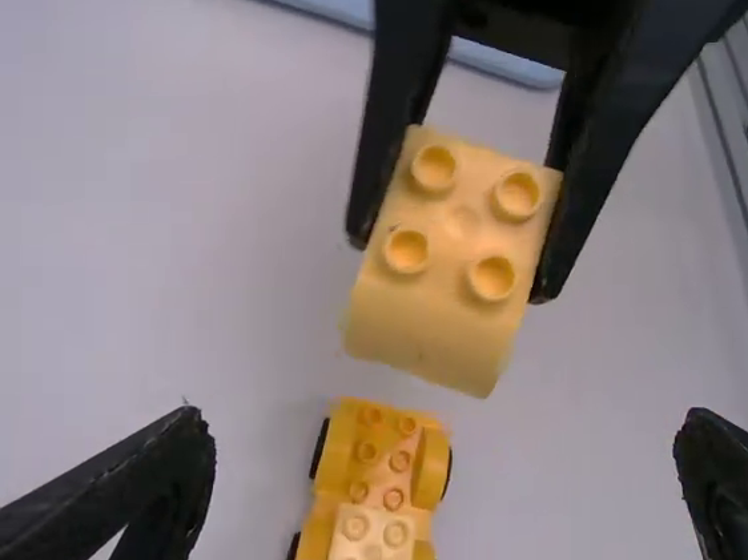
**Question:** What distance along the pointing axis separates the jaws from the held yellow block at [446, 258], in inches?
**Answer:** Around 0.6 inches

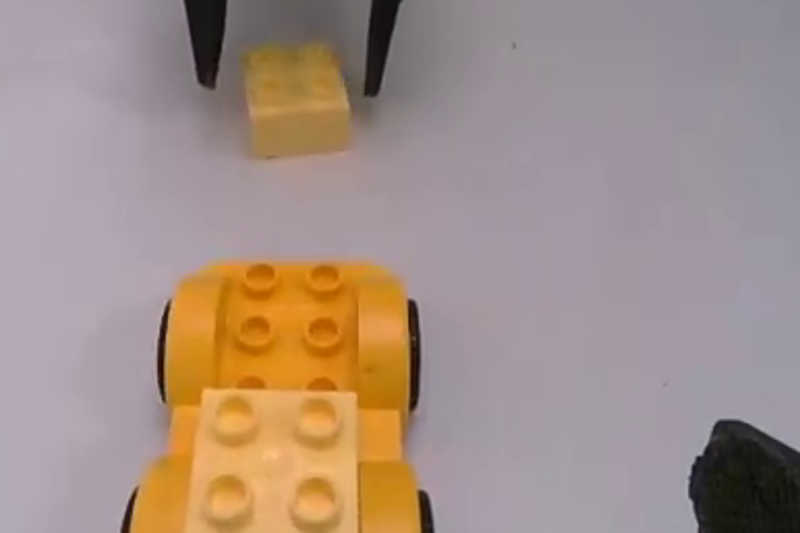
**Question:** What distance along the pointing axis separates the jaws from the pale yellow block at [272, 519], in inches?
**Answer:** Around 1.3 inches

